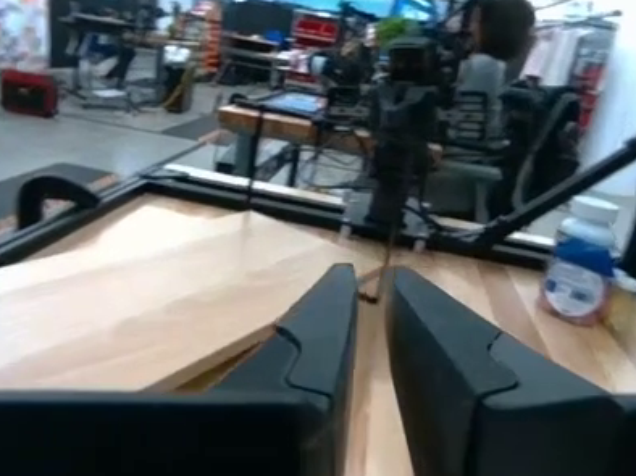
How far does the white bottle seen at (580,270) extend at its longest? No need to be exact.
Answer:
~14 centimeters
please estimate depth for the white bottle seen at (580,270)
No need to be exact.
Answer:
~59 centimeters
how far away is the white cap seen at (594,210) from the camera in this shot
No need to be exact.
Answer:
~62 centimeters
